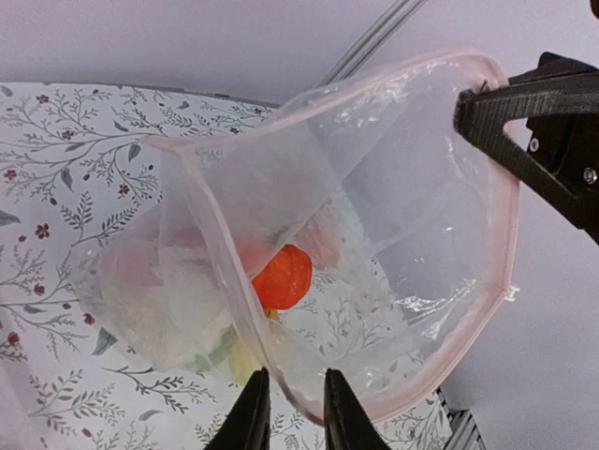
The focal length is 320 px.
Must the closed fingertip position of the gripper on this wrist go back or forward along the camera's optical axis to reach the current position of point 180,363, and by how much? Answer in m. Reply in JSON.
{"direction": "forward", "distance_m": 0.181}

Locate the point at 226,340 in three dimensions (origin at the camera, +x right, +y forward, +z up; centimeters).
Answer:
(-7.1, 30.7, -12.3)

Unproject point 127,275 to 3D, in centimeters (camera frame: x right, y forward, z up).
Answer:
(-16.7, 28.3, -5.4)

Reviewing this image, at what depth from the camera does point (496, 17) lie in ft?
1.29

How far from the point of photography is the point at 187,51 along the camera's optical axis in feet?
1.41

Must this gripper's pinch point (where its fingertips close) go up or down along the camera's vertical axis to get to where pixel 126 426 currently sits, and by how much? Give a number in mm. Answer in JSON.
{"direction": "down", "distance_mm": 128}

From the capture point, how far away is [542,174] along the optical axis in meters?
0.10

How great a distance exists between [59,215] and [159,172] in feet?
0.44

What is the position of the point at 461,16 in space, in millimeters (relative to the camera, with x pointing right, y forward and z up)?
(295, 436, 363)

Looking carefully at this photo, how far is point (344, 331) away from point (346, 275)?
97 mm

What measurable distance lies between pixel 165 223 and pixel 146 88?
0.24m

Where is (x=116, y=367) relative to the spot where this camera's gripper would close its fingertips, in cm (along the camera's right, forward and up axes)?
(-16.3, 14.3, -8.1)

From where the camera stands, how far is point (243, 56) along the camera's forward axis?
0.49 m

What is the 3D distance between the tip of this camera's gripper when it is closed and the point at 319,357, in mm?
304

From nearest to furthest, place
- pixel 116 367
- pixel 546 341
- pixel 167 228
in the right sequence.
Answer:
pixel 116 367 → pixel 167 228 → pixel 546 341

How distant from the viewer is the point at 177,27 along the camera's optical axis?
0.38m

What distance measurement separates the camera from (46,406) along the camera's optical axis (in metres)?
0.18

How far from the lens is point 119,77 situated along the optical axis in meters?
0.40

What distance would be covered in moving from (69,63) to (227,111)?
0.27 metres

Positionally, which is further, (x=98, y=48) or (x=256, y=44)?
(x=256, y=44)

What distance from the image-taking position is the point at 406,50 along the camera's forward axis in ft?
1.72

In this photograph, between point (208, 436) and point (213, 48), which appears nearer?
point (208, 436)

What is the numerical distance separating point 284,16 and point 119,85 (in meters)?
0.28

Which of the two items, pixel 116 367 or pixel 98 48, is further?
pixel 98 48

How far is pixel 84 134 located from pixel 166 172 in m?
0.12

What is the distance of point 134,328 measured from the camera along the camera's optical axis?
0.868 feet

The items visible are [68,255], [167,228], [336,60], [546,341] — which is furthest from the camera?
[336,60]
